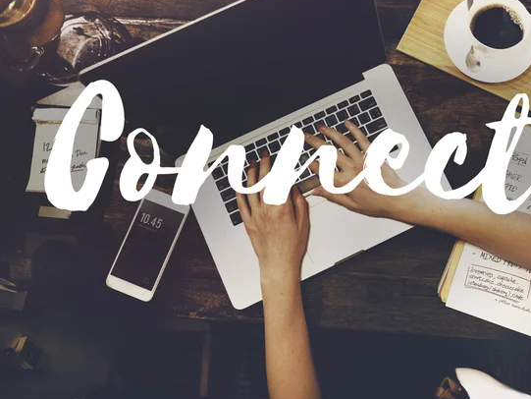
I want to know how far the laptop keyboard is from the camera. (Unit: millimetres) No need to be exact. Leave out the unit. -> 1041
Compute the depth of the smartphone in camera coordinates. (Unit: millimetres) No need to be exact. Leave out the unit. -> 1033
i need the depth for the wooden plank at pixel (436, 51)
(Unit: millimetres) No need to be exact. Leave out the unit. -> 1052
